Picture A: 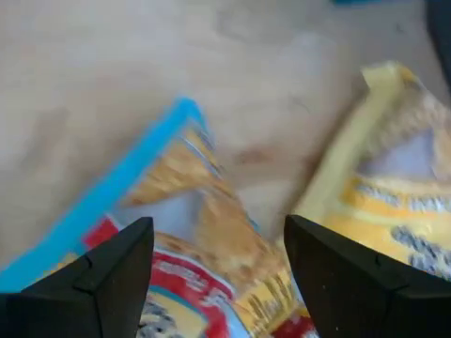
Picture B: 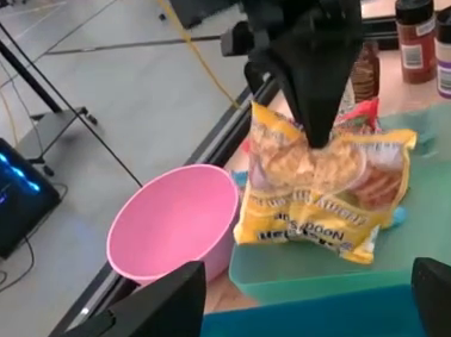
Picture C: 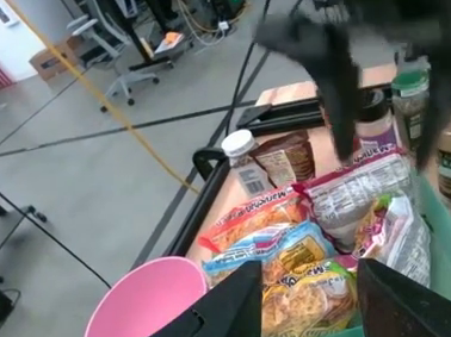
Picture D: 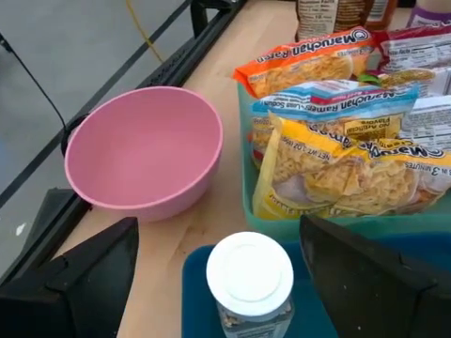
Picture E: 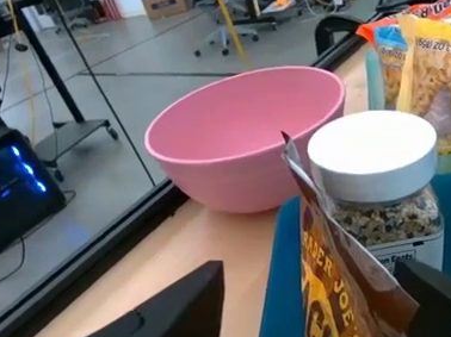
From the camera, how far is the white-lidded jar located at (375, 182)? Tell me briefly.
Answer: Maybe 12.0 centimetres.
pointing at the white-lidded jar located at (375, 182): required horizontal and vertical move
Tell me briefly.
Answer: 2.2 centimetres right and 2.1 centimetres up in the tool frame.
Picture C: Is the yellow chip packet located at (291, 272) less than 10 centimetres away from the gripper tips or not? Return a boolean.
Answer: false
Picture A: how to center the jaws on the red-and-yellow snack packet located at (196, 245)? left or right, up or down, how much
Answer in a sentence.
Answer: Move 0.7 centimetres left and 1.7 centimetres down to align with the red-and-yellow snack packet located at (196, 245).
